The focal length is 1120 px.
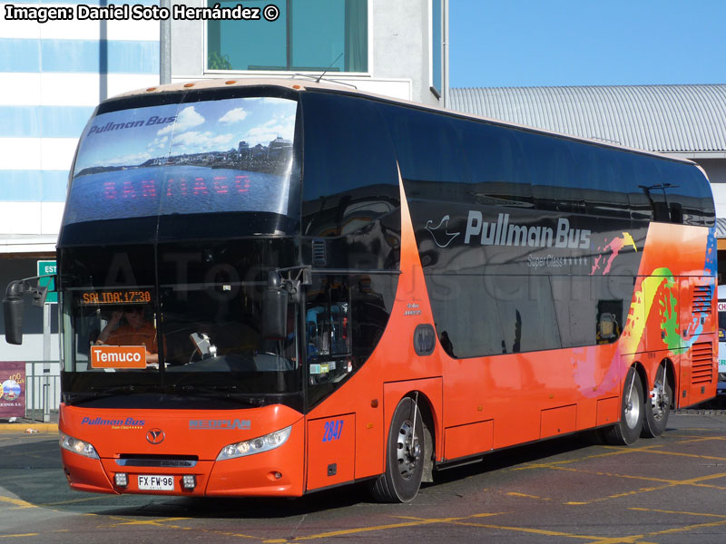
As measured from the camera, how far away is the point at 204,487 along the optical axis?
9992 millimetres

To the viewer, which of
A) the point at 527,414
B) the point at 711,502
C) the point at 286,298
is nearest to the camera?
the point at 286,298

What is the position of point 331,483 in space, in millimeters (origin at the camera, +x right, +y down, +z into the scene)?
(-291, 1967, 10422)

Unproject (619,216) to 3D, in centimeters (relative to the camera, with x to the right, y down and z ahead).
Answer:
(377, -82, 1650)

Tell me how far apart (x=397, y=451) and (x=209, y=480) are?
225 cm

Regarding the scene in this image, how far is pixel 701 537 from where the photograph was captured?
9469 millimetres

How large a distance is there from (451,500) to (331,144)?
3.95 m

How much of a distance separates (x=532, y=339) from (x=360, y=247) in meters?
3.89

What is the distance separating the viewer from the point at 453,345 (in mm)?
12430

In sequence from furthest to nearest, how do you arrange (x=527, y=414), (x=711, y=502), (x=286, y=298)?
(x=527, y=414)
(x=711, y=502)
(x=286, y=298)

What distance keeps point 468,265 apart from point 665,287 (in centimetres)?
619

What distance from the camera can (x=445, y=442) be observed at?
1220 centimetres

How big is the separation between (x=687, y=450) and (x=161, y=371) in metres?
8.95

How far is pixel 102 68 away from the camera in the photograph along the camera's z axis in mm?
25312

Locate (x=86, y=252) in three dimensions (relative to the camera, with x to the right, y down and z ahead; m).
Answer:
(-2.60, -0.18, 10.55)

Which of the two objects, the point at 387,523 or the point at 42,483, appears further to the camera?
the point at 42,483

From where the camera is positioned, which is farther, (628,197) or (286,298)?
(628,197)

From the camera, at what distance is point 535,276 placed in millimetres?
14211

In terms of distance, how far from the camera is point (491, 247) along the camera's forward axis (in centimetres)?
1330

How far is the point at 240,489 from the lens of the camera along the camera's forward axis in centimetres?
996

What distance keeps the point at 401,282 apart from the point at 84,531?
12.9ft

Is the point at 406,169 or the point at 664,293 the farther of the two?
the point at 664,293

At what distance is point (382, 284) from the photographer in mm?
11258
